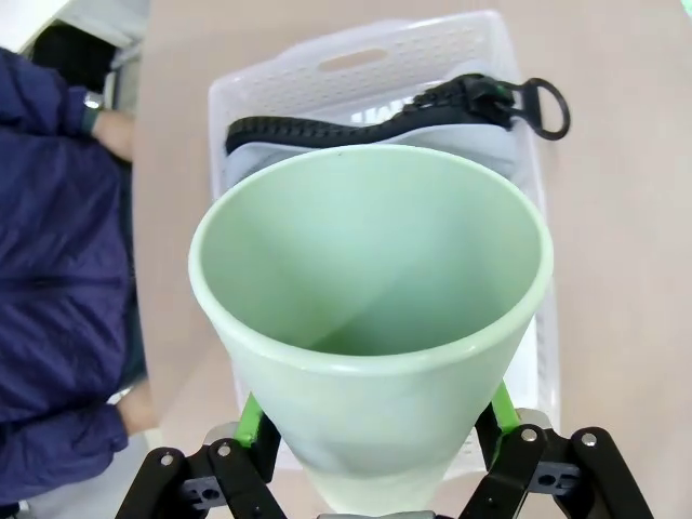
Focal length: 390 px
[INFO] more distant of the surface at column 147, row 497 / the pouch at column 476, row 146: The pouch at column 476, row 146
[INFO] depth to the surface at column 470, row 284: 118 millimeters
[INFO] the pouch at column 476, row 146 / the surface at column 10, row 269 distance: 430 millimeters
